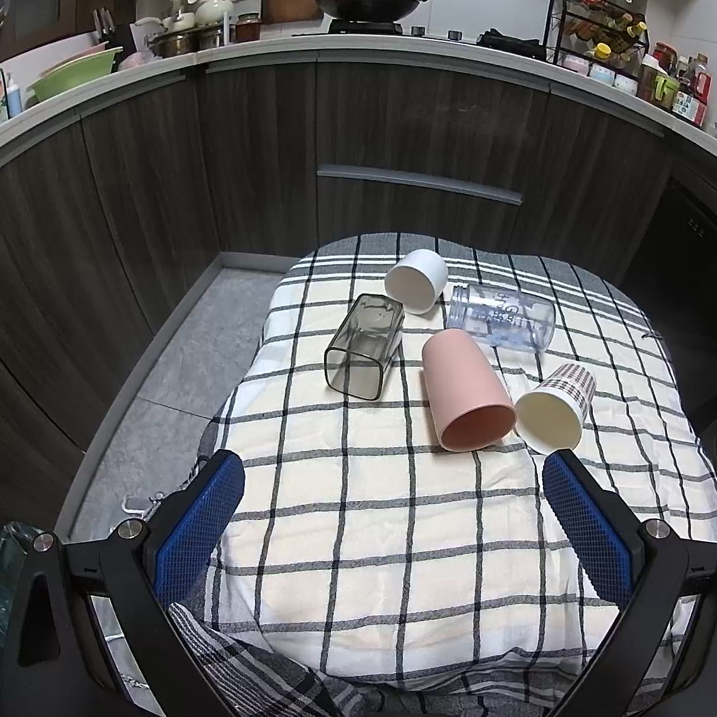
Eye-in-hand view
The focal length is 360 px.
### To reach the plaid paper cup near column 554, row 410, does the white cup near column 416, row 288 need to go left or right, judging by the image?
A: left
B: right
B

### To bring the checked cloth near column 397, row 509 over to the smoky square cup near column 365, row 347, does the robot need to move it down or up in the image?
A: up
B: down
A

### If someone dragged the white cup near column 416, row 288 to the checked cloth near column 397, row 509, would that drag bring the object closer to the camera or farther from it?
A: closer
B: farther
A

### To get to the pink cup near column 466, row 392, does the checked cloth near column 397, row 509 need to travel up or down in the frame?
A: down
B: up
B

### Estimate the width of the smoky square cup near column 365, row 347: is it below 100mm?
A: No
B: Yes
B

